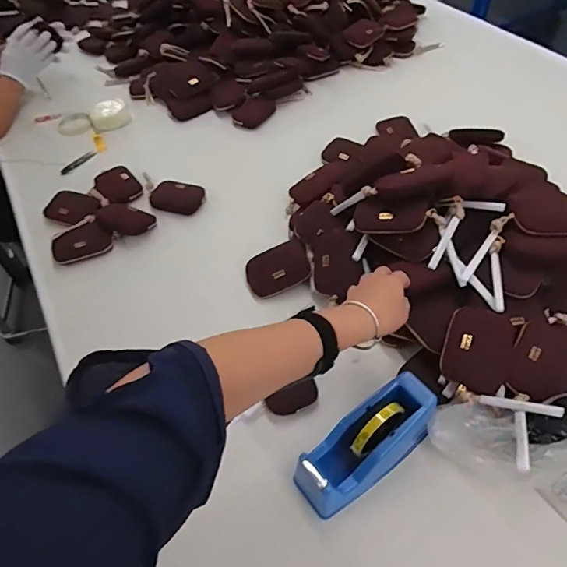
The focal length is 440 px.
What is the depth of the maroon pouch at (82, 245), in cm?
89.2
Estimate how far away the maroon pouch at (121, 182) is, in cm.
101.4
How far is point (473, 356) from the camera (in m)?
0.605
